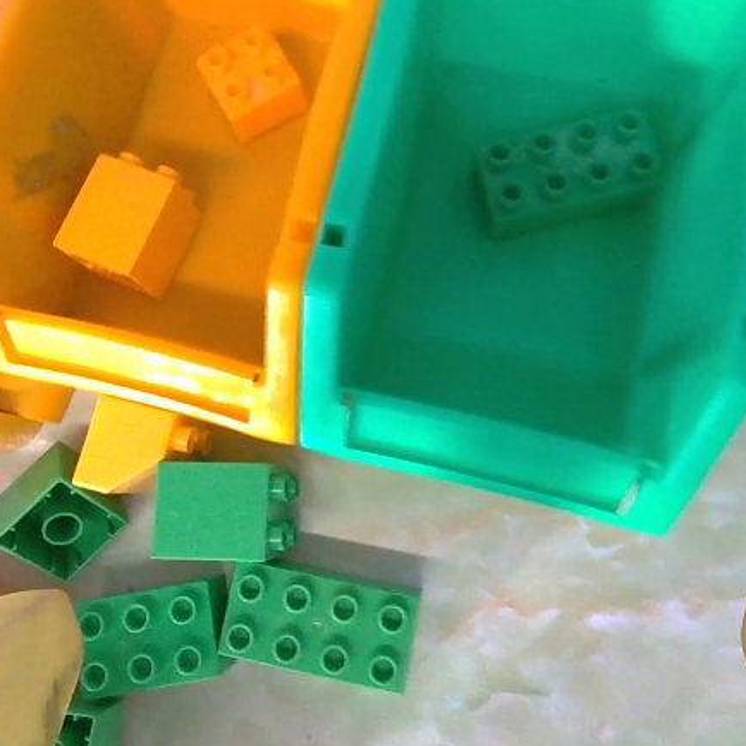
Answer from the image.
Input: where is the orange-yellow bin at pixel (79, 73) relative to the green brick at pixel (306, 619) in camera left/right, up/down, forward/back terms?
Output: Left 85 millimetres, up 189 millimetres and forward 19 millimetres
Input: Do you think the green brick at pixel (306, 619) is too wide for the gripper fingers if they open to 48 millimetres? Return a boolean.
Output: False
